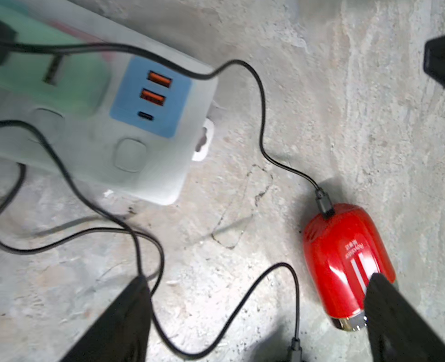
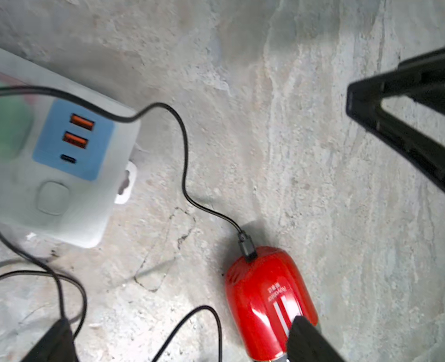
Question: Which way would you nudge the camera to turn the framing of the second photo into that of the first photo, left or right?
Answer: left

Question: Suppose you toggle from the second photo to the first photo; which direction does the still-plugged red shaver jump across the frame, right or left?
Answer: right

